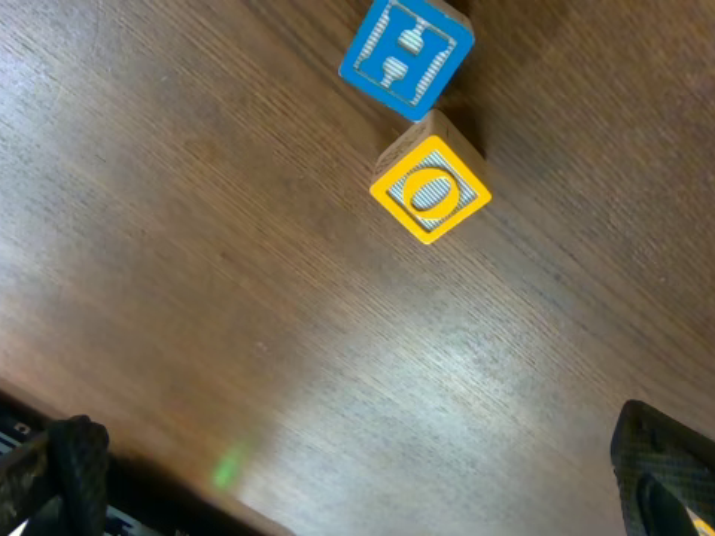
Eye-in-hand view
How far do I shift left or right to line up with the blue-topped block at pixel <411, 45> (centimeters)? 2.0 centimeters to the right
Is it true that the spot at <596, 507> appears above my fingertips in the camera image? no
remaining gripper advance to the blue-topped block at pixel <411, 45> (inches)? 3.2 inches
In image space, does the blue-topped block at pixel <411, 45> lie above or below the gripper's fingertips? above
